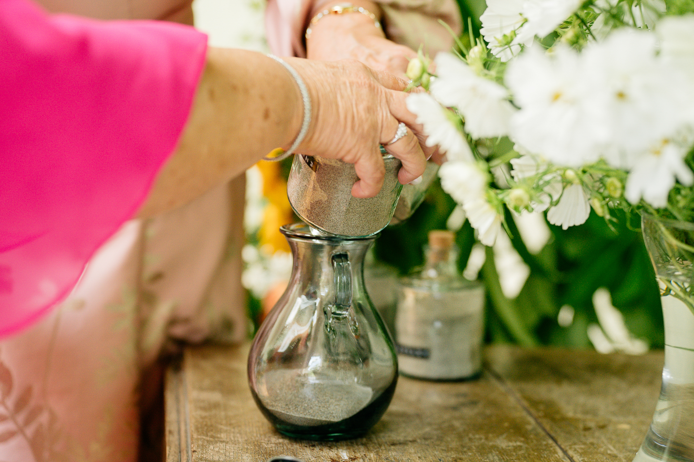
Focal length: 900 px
- How far is the white flower @ 554,107 to the glass pitcher @ 322,343?
- 30.4 centimeters
- How far back from the lens is the white flower @ 554,107?
- 49.9 centimeters
- Am I right that point 68,89 is closer to the camera than the glass pitcher, or not? True or false?
- True
- Tell me how far into the scene the silver beaded bracelet @ 305,109 sits, measured from the camera.
- 63.3 centimeters
